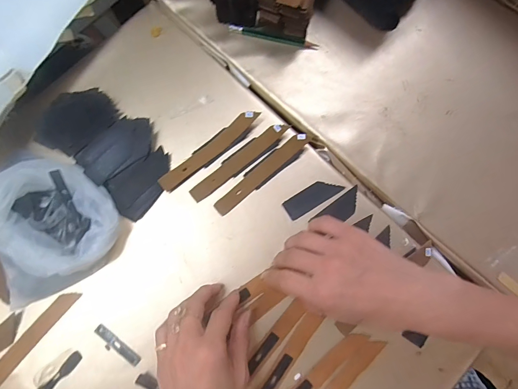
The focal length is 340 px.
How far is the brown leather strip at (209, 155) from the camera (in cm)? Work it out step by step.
Edges: (163, 189), (259, 112)
True size parallel to the image plane ≈ 13.3 cm
Apparent size = √((259 − 163)² + (189 − 112)²) = 123 px
Depth = focal length × true size / apparent size = 340 × 13.3 / 123 = 36.8 cm
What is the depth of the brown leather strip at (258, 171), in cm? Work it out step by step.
Edges: (217, 211), (307, 134)
True size parallel to the image plane ≈ 12.8 cm
Apparent size = √((307 − 217)² + (211 − 134)²) = 118 px
Depth = focal length × true size / apparent size = 340 × 12.8 / 118 = 36.9 cm
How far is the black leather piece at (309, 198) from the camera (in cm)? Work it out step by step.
Edges: (290, 219), (343, 186)
True size parallel to the image plane ≈ 6.7 cm
Apparent size = √((343 − 290)² + (219 − 186)²) = 62 px
Depth = focal length × true size / apparent size = 340 × 6.7 / 62 = 36.7 cm
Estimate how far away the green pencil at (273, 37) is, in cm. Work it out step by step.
Edges: (228, 26), (319, 46)
True size parallel to the image plane ≈ 10.8 cm
Apparent size = √((319 − 228)² + (46 − 26)²) = 93 px
Depth = focal length × true size / apparent size = 340 × 10.8 / 93 = 39.5 cm
